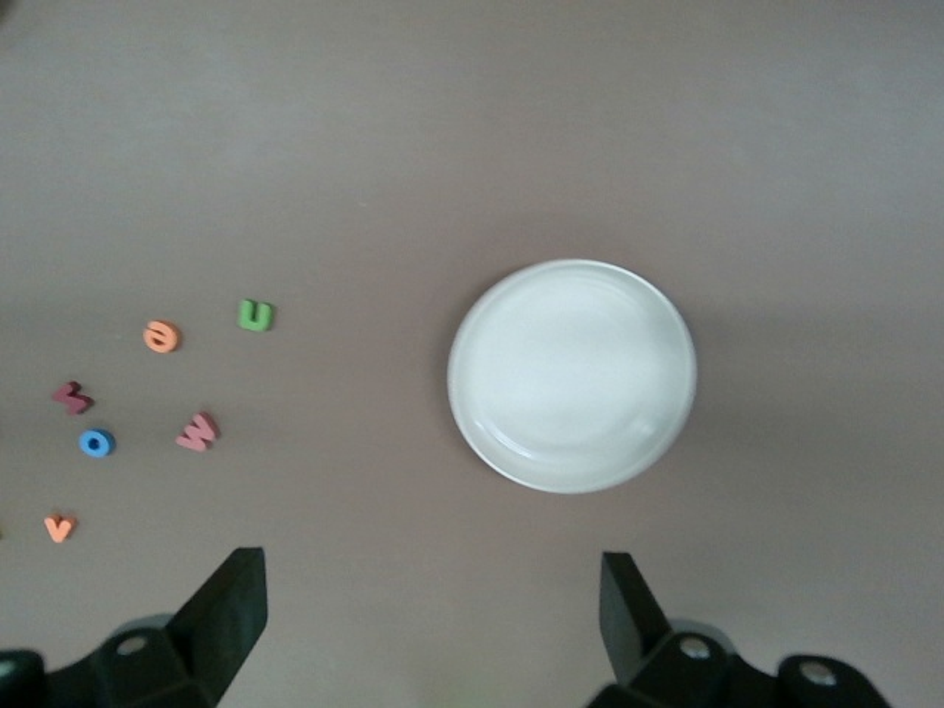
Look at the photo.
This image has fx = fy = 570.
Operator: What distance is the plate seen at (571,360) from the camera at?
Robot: Depth: 47.9 cm.
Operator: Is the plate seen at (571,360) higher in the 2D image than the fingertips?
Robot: Yep.
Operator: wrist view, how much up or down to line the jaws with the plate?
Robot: Offset is 1.9 cm up.
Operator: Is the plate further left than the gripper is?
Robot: Nope.
